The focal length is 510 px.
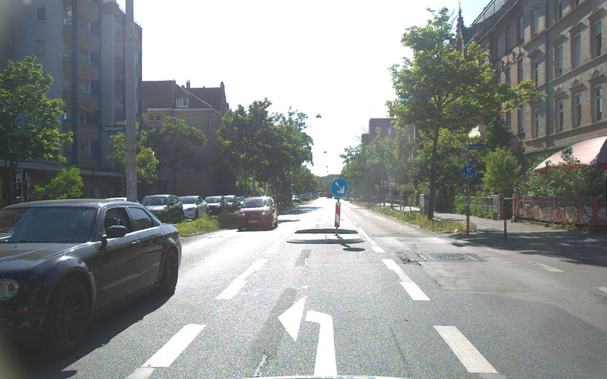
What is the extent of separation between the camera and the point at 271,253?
42.9 ft

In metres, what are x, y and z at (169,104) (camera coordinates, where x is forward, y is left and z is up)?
(73.72, 20.12, 11.24)

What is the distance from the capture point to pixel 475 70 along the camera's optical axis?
22830 millimetres

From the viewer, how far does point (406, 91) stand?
27550 mm

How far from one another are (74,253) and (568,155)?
19.9m

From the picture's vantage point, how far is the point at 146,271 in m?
6.99

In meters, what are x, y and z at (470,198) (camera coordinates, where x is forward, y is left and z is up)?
(34.66, -11.03, -0.81)

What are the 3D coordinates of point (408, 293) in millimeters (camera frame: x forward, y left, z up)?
(7664, -1499, -1532)

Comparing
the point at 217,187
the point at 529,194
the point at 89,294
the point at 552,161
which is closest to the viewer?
the point at 89,294

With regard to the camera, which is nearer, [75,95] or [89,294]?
[89,294]

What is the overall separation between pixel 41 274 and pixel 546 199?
21824 mm

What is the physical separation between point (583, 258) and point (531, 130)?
29.6 meters

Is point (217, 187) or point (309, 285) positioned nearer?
point (309, 285)

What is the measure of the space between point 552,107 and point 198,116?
163 feet

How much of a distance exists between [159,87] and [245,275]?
72309 millimetres

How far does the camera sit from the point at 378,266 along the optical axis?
10366mm

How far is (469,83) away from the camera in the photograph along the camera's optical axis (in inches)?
953

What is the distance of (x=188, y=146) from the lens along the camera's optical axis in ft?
239

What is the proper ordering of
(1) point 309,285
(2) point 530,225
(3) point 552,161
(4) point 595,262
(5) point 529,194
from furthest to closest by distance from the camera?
1. (5) point 529,194
2. (2) point 530,225
3. (3) point 552,161
4. (4) point 595,262
5. (1) point 309,285

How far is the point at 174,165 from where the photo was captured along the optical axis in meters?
59.3

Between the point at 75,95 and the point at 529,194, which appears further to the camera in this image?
the point at 75,95

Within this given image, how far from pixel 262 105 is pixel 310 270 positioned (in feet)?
99.3

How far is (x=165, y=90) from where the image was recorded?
76.3m
